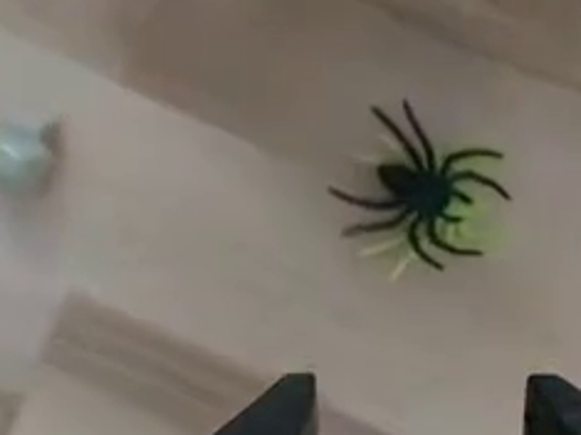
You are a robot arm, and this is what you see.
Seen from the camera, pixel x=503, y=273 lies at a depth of 16.5 centimetres.
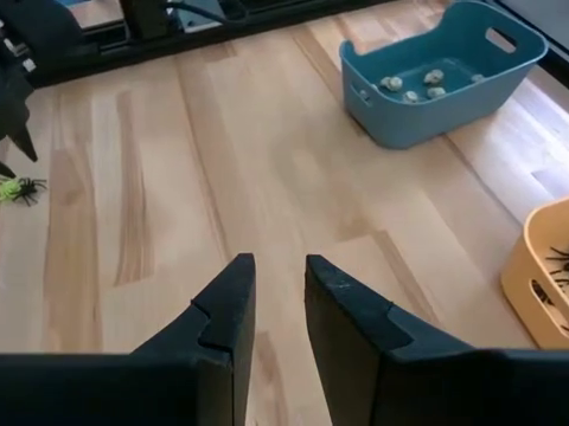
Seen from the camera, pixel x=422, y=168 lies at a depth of 33.3 centimetres.
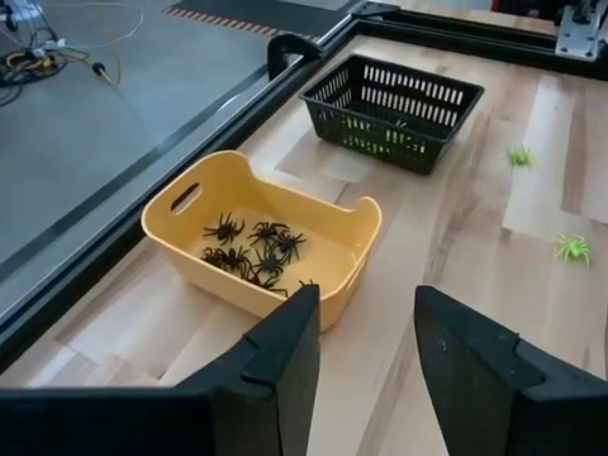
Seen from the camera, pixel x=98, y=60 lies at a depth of 250.4 centimetres.
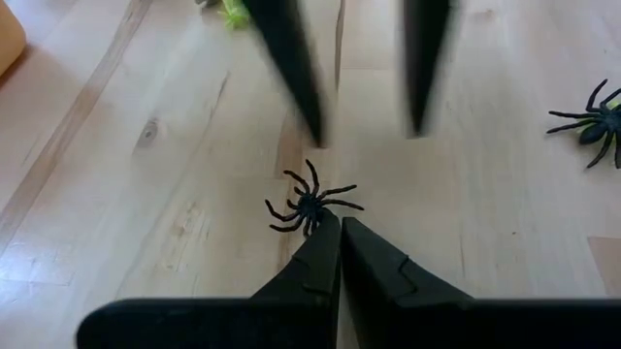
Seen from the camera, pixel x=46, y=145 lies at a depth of 13.8 centimetres.
